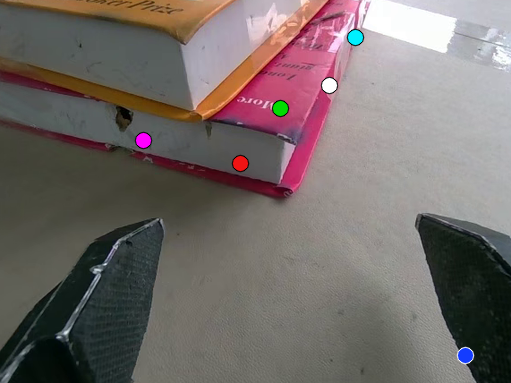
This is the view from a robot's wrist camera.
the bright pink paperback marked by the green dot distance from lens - 11.9 cm
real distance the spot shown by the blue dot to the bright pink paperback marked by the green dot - 8.5 cm
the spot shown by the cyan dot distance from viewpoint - 21.3 cm
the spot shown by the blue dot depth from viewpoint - 7.7 cm
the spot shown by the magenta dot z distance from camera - 13.9 cm
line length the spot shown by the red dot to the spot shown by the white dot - 6.0 cm
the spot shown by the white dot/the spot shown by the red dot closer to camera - the spot shown by the red dot
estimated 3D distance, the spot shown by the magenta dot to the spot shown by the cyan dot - 14.8 cm
